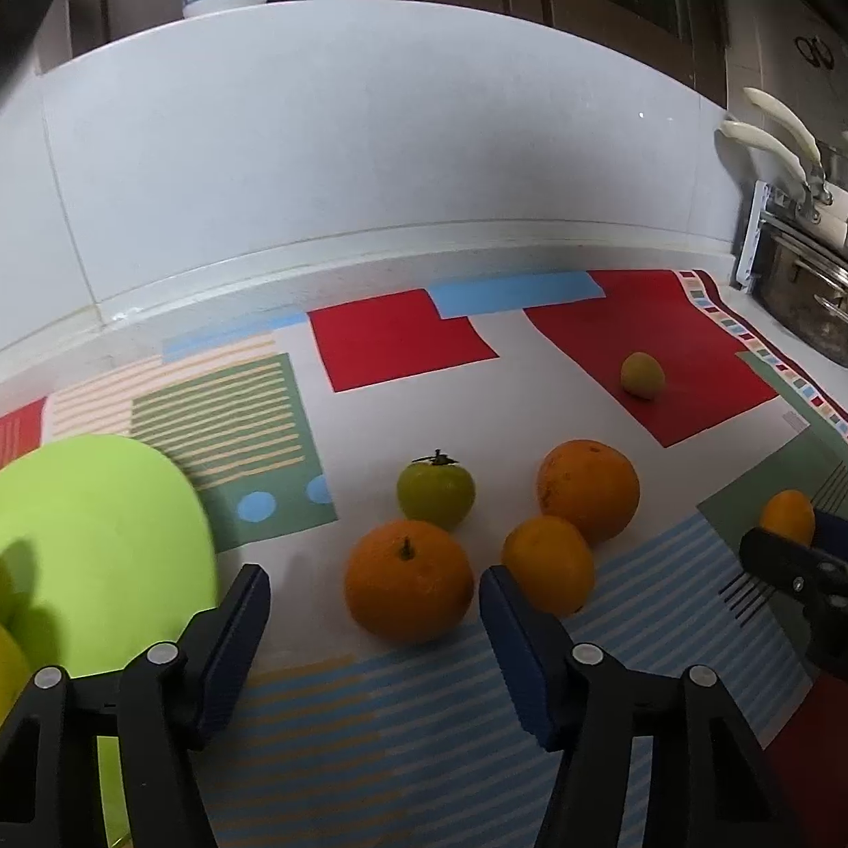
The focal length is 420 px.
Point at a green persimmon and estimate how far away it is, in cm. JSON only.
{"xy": [435, 491], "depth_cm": 15.2}
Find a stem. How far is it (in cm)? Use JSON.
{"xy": [407, 550], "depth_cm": 11.9}
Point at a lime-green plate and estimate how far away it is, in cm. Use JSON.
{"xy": [106, 534], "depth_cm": 16.2}
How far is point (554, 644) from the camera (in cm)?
7.8
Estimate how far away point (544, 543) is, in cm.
12.5
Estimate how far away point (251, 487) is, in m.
0.188
